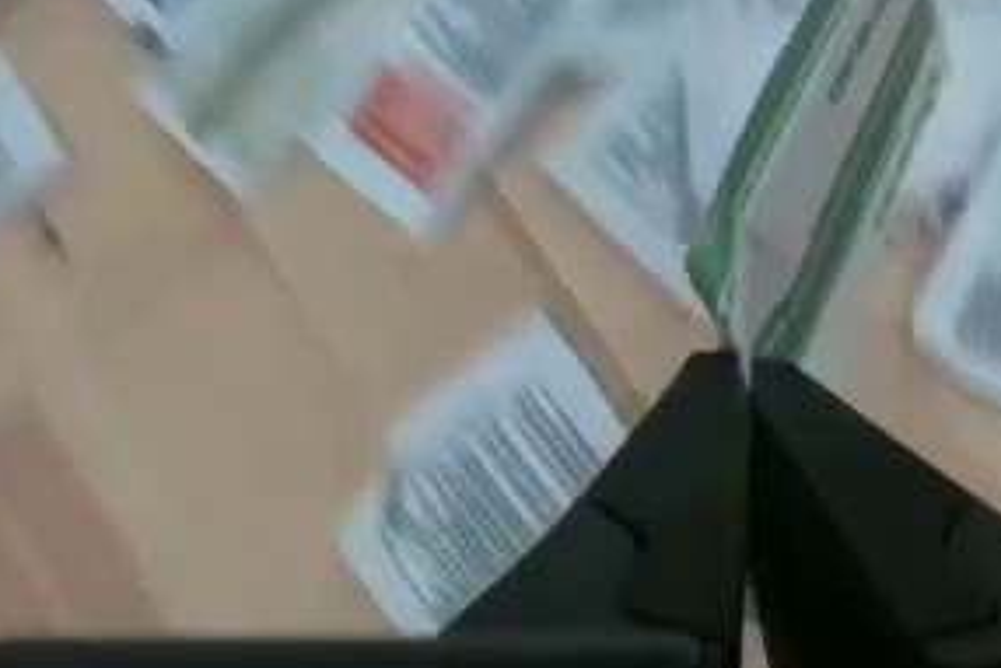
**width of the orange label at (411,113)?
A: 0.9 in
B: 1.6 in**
A

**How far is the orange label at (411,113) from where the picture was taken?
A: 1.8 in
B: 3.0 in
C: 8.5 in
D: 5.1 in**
C

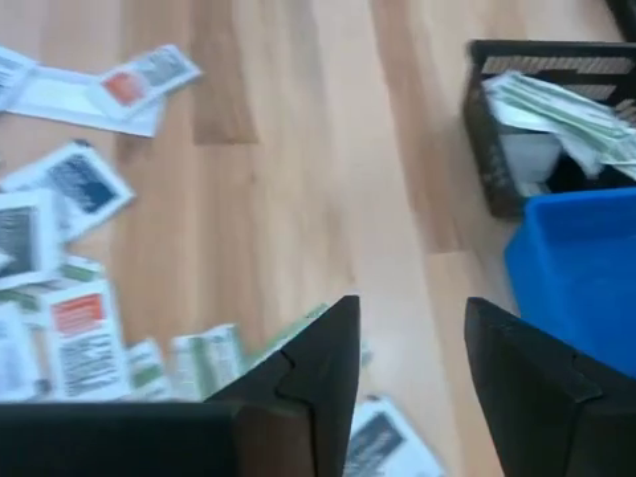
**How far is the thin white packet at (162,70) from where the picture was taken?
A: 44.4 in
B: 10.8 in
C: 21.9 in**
B

